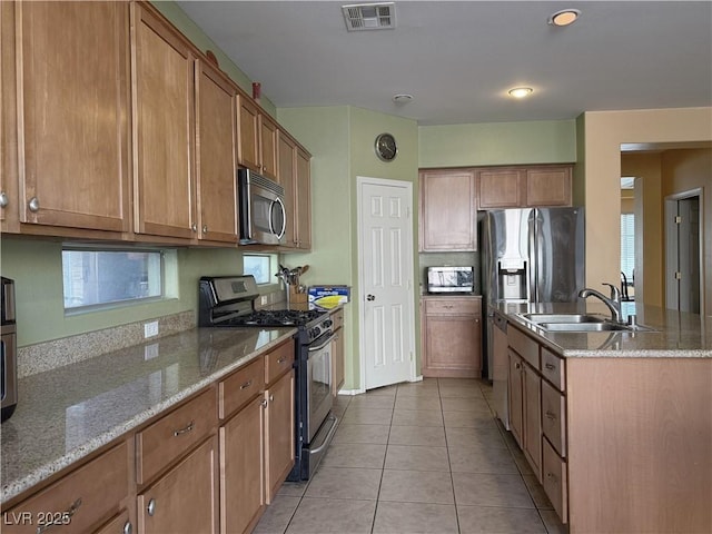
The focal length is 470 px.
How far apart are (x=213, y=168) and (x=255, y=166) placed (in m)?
0.59

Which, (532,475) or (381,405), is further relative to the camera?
(381,405)

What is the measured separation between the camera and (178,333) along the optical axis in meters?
2.51

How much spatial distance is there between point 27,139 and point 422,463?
8.47 ft

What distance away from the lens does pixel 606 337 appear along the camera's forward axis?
81.9 inches

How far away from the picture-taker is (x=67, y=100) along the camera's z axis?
130cm

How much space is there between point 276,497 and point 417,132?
377 centimetres

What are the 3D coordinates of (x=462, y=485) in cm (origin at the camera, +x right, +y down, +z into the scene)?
(58, 120, 258)

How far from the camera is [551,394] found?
80.9 inches

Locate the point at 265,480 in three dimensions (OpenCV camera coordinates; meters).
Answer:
(-0.41, 0.95, 2.10)

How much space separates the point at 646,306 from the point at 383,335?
2222 mm

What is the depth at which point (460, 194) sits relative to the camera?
5051 millimetres

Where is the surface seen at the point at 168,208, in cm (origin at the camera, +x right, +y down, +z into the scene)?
(-73, -23, 184)

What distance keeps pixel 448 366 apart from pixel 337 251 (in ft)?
5.75

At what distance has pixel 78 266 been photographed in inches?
75.0

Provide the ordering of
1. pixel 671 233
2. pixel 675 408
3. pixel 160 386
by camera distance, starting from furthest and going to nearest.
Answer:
pixel 671 233 > pixel 675 408 > pixel 160 386

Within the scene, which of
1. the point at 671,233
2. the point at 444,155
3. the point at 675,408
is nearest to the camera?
the point at 675,408

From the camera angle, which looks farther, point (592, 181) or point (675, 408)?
point (592, 181)

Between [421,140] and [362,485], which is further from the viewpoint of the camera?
[421,140]

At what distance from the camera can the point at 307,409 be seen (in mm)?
2621

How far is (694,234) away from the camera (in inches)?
238

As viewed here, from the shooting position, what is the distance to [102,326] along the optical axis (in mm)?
1934

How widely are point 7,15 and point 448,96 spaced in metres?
3.51
